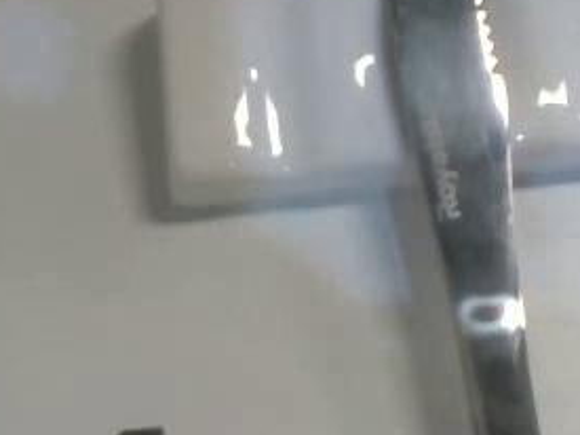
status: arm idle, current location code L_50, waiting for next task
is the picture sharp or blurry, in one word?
blurry
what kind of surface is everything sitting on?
it's a plain, pale greyish surface.
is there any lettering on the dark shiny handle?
yes, there's some lettering
Quick check: how far is the point at column 479, row 425 from the spot at column 465, row 218? A rough figure will do.
4cm or so.
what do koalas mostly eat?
koalas mostly eat eucalyptus leaves.
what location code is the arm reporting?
it's L_50
